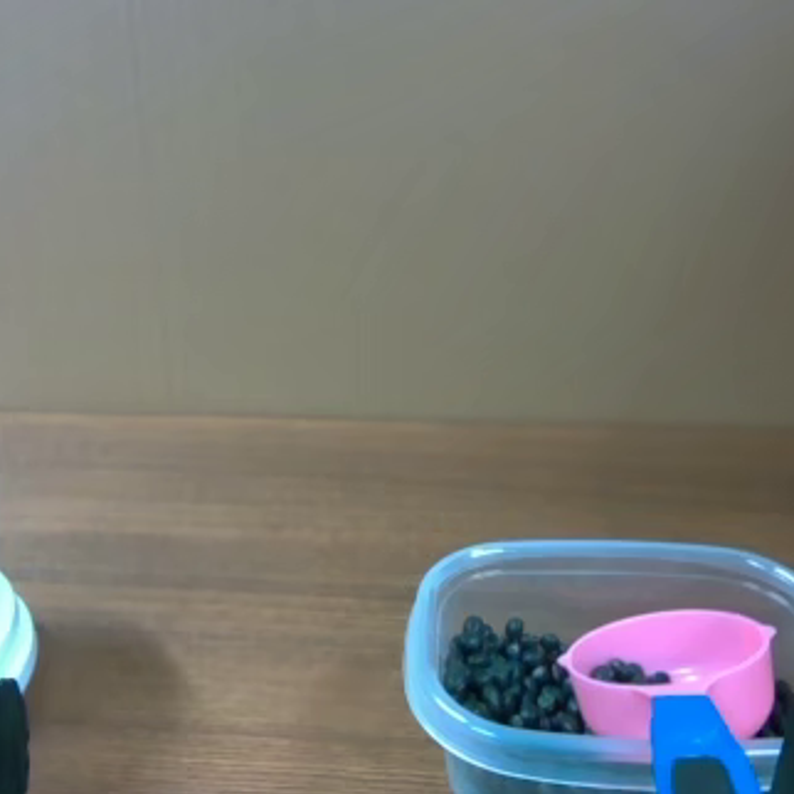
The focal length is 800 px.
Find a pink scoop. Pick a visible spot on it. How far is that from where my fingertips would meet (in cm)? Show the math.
Where the fingertips would meet: at (414, 736), depth ~ 9.5 cm
Pink scoop: at (701, 644), depth ~ 32.2 cm
Ahead = object depth - fingertip depth = 32.2 - 9.5 = 22.7 cm
Right of the fingertips ~ 11.5 cm
Down from the fingertips ~ 4.7 cm
Total distance = sqrt(ahead**2 + right**2 + down**2) = sqrt(22.7**2 + 11.5**2 + 4.7**2) = 25.9 cm
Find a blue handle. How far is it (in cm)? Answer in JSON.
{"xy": [706, 780], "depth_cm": 20.5}
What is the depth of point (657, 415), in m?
0.631
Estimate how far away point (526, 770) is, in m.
0.240
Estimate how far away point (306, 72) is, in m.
0.531
